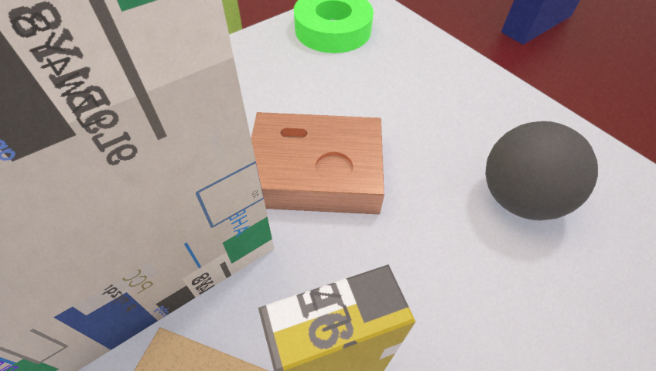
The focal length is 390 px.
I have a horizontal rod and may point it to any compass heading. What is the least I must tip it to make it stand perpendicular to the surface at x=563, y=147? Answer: 79 deg.
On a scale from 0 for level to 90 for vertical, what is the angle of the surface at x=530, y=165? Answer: 49 deg.
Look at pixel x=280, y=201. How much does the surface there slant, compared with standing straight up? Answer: 0 deg.
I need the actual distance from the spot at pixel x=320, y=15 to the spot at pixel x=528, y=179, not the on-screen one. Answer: 0.243 meters.
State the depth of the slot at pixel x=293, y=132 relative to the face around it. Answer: 0.008 meters.
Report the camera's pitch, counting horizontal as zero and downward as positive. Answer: 54 deg.
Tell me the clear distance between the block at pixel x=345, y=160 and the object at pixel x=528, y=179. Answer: 0.061 meters.
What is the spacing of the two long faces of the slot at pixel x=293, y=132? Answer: 0.008 meters.
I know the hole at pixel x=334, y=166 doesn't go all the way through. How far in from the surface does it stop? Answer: 0.003 meters.
